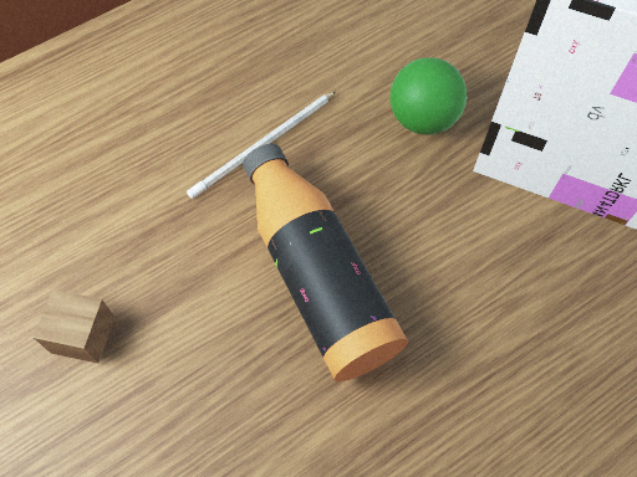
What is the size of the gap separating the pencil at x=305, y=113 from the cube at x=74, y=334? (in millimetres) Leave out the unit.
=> 102
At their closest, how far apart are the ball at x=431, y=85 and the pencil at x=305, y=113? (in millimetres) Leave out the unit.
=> 48
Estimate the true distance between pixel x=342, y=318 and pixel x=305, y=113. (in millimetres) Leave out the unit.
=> 190
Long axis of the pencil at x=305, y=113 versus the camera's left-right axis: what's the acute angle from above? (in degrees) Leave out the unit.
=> 41
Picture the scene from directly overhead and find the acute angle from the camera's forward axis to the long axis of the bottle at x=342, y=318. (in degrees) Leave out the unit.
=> 26
